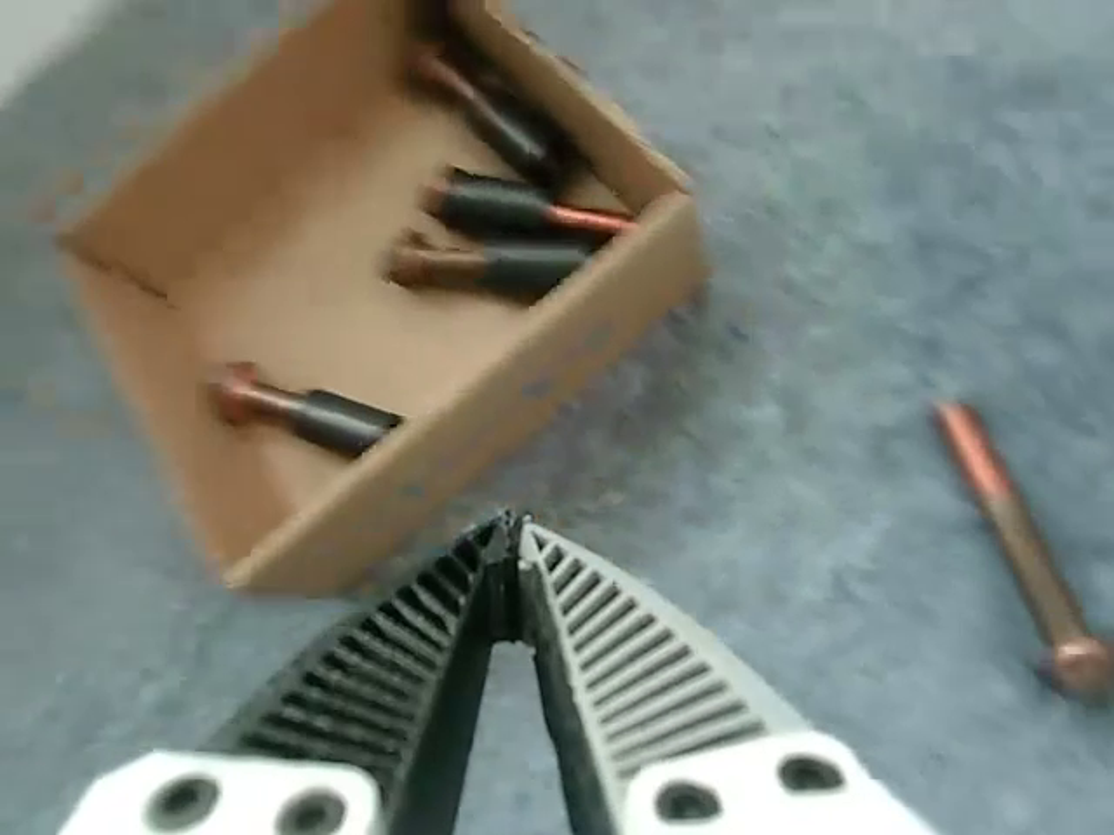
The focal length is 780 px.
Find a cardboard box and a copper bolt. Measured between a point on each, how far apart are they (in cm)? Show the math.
Cardboard box: at (237, 247), depth ~ 28.9 cm
Copper bolt: at (1081, 661), depth ~ 17.6 cm
Offset across the image ~ 26.2 cm
Depth offset = 28.9 - 17.6 = 11.3 cm
Straight-line distance = sqrt(offset across the image**2 + depth offset**2) = sqrt(26.2**2 + 11.3**2) = 28.5 cm
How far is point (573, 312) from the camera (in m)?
0.20
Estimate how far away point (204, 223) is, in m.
0.28
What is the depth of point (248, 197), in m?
0.28
